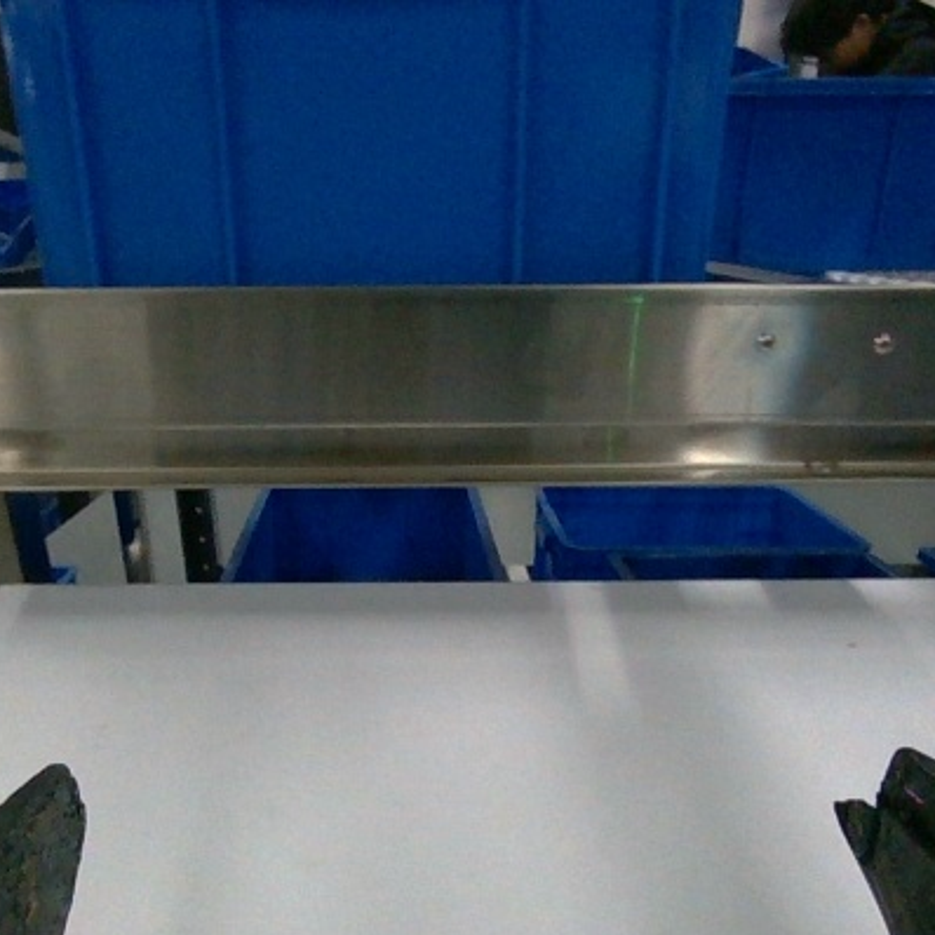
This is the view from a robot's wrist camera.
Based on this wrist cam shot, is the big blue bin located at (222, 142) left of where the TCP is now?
Yes.
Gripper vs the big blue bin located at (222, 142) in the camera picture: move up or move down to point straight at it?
Up.
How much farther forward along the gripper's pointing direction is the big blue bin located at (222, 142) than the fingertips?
About 396 mm.
